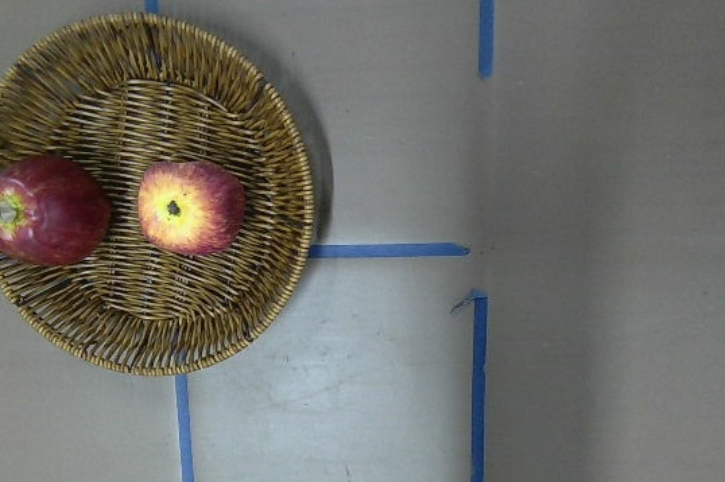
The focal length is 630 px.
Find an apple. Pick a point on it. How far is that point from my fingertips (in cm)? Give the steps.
Where the fingertips would meet: at (400, 468), depth ≈ 15.9 cm
Apple: at (42, 212), depth ≈ 40.8 cm
Forward = object depth − fingertip depth = 40.8 − 15.9 = 24.9 cm
Right of the fingertips ≈ -21.4 cm
Down from the fingertips ≈ -10.6 cm
Distance = √(forward² + right² + down²) = √(24.9² + (-21.4)² + (-10.6)²) = 34.5 cm
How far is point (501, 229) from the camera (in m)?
0.46
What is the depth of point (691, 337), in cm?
46.3
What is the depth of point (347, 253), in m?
0.47
